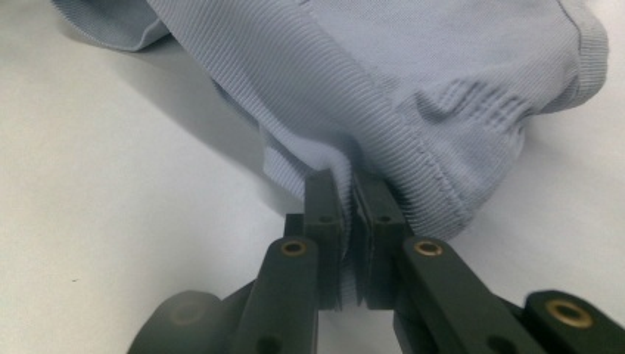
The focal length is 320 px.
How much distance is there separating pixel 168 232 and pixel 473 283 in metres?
0.115

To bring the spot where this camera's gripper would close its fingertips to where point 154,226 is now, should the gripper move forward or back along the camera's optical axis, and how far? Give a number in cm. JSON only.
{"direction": "forward", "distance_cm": 2.0}

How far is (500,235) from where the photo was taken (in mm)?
128

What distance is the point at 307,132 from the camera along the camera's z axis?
4.08 inches

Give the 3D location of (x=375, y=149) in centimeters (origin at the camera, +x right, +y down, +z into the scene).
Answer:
(1.8, -0.8, 9.2)

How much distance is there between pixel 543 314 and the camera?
0.055 metres

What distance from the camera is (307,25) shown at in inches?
3.42

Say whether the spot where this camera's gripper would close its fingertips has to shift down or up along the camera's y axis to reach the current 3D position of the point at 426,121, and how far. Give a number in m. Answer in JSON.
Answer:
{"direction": "up", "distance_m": 0.025}

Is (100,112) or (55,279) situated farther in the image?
(100,112)

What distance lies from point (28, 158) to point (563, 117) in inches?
10.14

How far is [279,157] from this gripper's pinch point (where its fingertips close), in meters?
0.027

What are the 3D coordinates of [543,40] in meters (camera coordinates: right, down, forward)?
(0.083, -0.049, 0.114)

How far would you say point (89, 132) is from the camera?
0.156 m

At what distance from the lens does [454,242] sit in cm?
12.7

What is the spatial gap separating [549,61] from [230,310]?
12.4cm

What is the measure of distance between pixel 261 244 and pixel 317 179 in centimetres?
4.7

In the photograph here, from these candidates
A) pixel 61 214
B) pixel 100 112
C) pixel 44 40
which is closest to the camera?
pixel 61 214

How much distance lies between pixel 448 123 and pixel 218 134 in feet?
0.339

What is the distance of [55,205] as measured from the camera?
0.451 feet

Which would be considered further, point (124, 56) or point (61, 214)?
point (124, 56)

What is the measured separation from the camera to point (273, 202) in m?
0.136

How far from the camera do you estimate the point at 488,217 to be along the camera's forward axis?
132mm

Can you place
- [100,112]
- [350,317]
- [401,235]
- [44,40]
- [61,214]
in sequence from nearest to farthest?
[401,235], [350,317], [61,214], [100,112], [44,40]

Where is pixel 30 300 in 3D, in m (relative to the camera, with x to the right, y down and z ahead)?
(-0.106, 0.046, 0.120)

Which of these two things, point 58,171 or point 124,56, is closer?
point 58,171

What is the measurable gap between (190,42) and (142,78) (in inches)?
3.27

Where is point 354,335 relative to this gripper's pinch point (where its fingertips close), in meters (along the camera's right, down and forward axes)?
(0.006, 0.048, 0.000)
